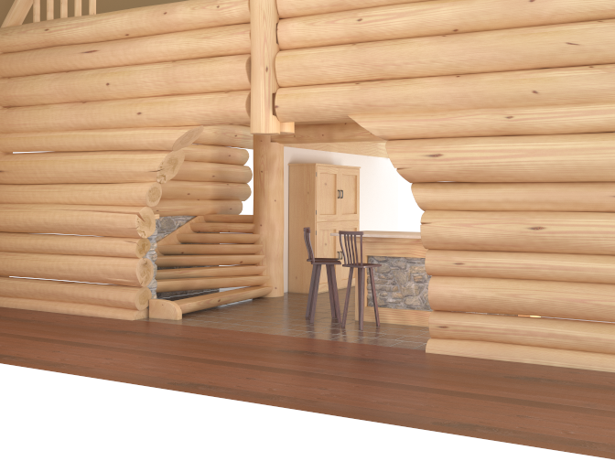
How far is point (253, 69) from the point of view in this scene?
34.2ft

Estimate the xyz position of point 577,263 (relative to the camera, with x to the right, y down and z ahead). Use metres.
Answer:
(2.84, 0.35, 8.55)

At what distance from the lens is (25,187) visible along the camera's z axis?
42.4ft

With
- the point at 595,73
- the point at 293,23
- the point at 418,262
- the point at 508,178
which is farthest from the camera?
the point at 418,262

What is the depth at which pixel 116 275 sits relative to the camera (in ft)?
38.6

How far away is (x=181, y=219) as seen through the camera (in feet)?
47.9

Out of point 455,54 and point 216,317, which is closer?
point 455,54

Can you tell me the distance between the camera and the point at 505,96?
29.1ft

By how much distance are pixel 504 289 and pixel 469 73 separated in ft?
8.16

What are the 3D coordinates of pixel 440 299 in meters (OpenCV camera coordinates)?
(1.52, 0.79, 9.30)

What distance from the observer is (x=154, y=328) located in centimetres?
1091

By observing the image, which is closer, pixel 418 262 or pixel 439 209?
pixel 439 209

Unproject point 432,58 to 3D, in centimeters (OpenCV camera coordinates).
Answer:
(144, -198, 929)

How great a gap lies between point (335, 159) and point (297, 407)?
10359 mm

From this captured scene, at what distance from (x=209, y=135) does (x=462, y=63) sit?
266 inches

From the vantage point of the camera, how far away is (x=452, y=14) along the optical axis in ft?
30.2

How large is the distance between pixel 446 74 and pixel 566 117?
1520 millimetres

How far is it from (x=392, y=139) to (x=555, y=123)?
198 cm

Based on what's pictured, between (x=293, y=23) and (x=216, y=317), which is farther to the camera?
(x=216, y=317)

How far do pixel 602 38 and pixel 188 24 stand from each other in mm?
5557

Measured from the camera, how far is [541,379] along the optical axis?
799 centimetres

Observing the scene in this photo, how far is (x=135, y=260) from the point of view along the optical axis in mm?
11635

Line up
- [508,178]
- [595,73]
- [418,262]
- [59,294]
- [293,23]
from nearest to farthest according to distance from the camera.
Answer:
[595,73] < [508,178] < [293,23] < [418,262] < [59,294]
